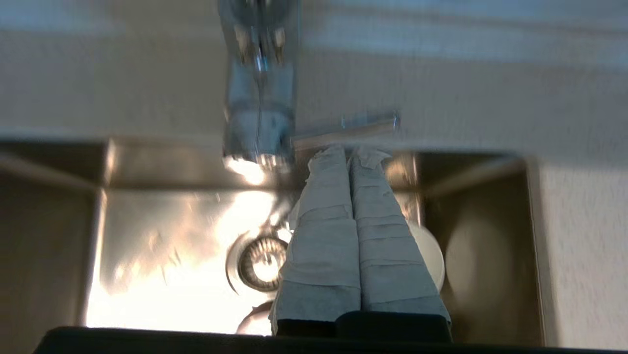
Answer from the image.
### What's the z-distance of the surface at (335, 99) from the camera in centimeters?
28.8

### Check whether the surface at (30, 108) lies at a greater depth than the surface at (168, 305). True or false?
false

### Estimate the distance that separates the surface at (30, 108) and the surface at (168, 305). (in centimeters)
31.9

